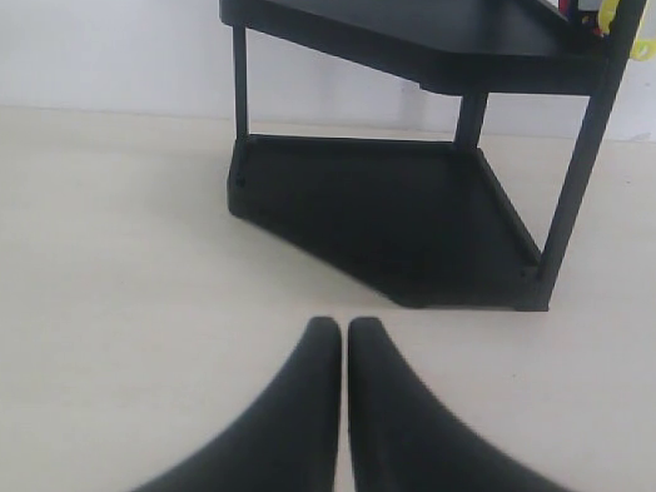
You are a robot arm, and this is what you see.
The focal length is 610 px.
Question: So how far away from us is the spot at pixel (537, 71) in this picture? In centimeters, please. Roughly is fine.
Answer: approx. 33 centimeters

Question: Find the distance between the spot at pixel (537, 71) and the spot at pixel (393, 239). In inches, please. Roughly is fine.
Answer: approx. 7 inches

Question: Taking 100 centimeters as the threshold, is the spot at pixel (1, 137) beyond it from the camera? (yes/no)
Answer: no

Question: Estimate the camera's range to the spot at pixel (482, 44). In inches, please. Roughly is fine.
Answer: approx. 14 inches

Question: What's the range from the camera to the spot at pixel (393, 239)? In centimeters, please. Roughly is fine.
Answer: approx. 47 centimeters

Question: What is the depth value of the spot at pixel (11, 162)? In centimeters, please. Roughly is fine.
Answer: approx. 58 centimeters

